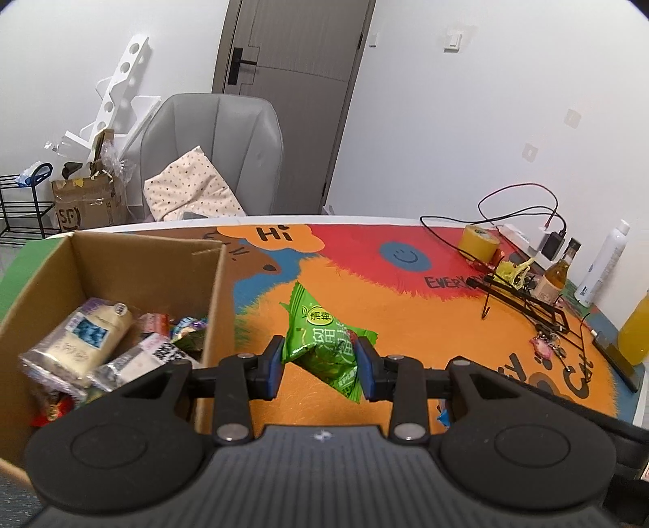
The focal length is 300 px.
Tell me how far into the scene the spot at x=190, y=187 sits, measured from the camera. Roughly 858 millimeters
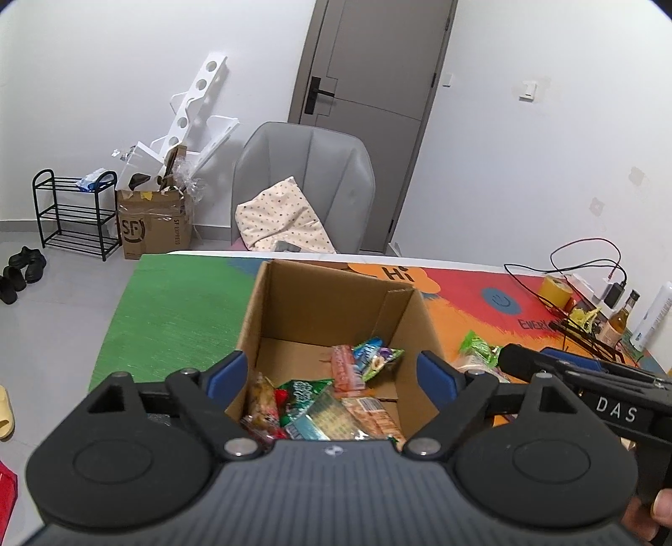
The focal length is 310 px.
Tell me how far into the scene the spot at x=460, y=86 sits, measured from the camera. Roughly 1457 millimeters
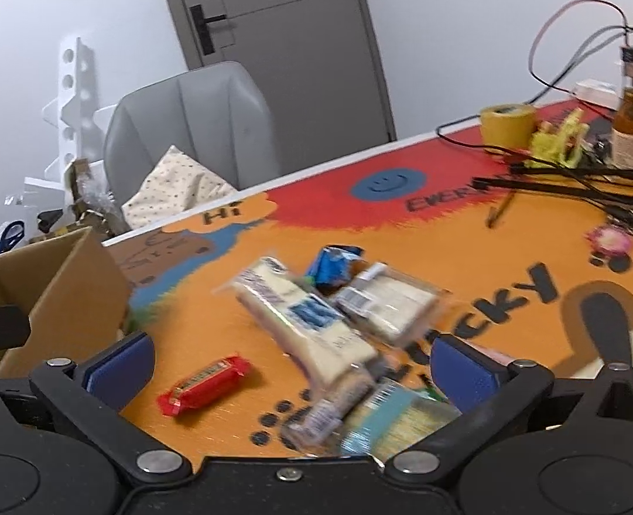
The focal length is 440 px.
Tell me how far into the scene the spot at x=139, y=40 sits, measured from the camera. Roughly 1661 millimeters
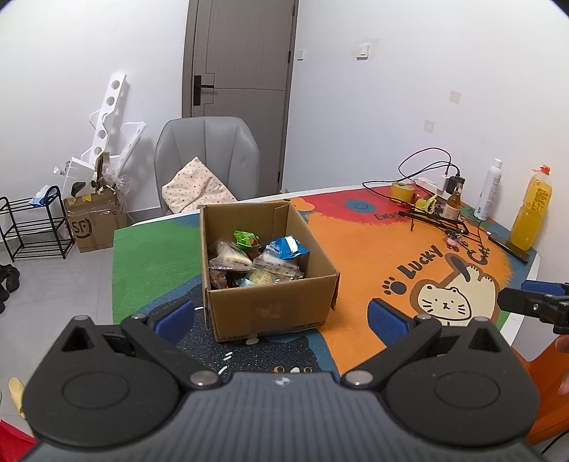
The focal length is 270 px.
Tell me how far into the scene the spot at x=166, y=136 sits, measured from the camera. Roughly 1016 millimeters
